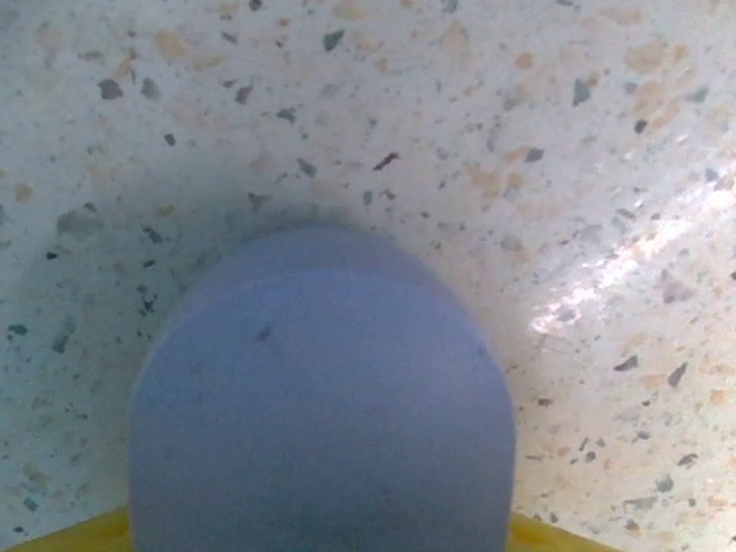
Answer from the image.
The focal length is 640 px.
[INFO] further back: the spot at pixel <209, 93> or the spot at pixel <580, 479>: The spot at pixel <580, 479>.
[INFO] further back: the lavender pebble-shaped charging case at <319, 473> or the spot at pixel <69, 468>: The spot at pixel <69, 468>.
[INFO] true distance the spot at pixel <69, 468> to the lavender pebble-shaped charging case at <319, 473>: 5 cm.
[INFO] the spot at pixel <297, 160> depth: 8 cm.
[INFO] the spot at pixel <209, 93> ↔ the spot at pixel <705, 12> distance: 6 cm.
[INFO] point-to-point distance the spot at pixel <337, 57>–the spot at pixel <499, 59>: 2 cm.
[INFO] the spot at pixel <499, 59> depth: 8 cm.
